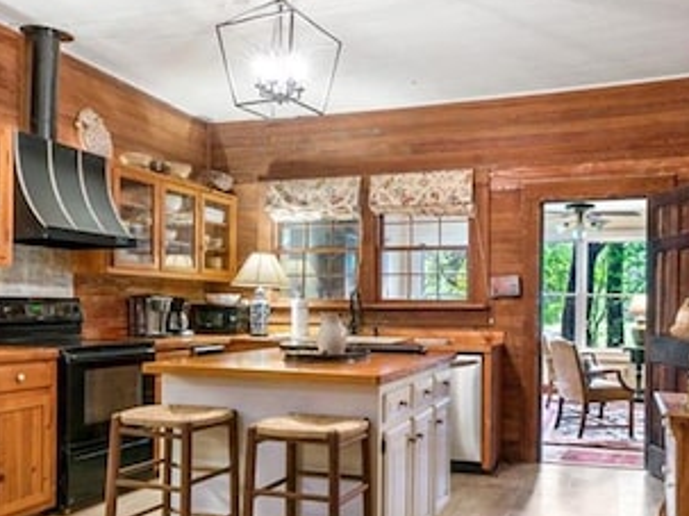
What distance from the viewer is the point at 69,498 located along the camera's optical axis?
3839 millimetres

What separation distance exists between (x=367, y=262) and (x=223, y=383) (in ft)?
9.76

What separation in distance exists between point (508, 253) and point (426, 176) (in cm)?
91

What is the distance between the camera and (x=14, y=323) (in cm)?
416

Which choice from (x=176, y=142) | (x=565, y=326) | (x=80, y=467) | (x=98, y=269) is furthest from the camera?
(x=565, y=326)

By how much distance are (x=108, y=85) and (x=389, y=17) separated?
2.25 m

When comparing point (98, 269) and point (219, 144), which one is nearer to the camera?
point (98, 269)

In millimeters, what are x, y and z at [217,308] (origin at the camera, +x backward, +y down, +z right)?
(-5727, 440, -1042)

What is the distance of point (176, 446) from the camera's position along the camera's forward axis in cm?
341

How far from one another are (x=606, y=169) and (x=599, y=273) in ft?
15.7

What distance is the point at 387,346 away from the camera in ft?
14.5

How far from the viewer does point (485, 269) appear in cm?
536

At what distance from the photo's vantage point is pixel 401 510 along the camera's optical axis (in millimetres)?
2920

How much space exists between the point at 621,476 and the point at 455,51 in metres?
3.16

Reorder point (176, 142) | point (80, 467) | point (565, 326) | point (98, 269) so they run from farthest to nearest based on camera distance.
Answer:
point (565, 326) > point (176, 142) > point (98, 269) > point (80, 467)

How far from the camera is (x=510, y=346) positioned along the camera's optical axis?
17.0 ft

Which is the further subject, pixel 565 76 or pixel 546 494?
pixel 565 76

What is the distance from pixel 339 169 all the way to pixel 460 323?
1671 millimetres

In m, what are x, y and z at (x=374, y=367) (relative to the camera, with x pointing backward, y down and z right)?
(-2.78, 0.46, 0.13)

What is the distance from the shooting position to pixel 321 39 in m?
4.53

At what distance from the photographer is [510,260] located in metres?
5.30

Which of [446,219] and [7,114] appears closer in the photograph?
[7,114]

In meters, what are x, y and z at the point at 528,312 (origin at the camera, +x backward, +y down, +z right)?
(-5.17, 0.43, 1.43)
